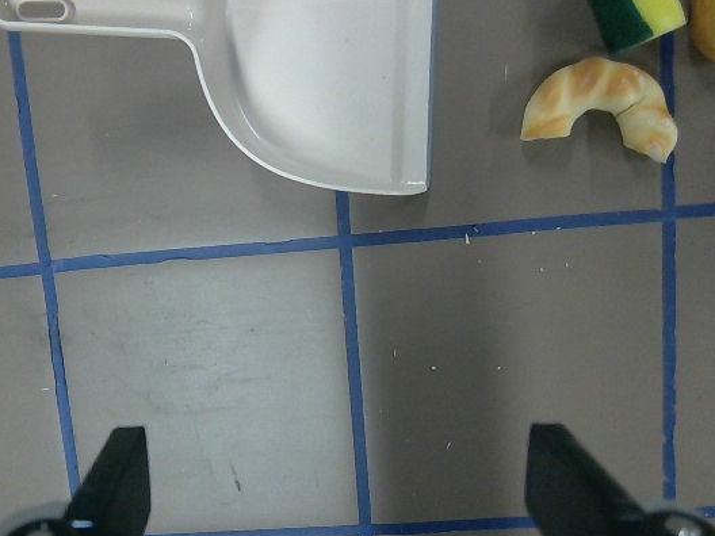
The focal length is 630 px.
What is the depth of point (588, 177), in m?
0.466
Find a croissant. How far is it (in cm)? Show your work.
Position in the image: (596, 83)
Edges: (534, 94), (670, 116)
Size in pixels = √((670 − 534)² + (116 − 94)²) = 138 px
Actual size ≈ 9.3 cm
Distance = focal length × actual size ÷ size in pixels = 630 × 9.3 ÷ 138 = 42.5 cm
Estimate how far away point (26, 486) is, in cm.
53.2
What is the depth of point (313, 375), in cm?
50.1
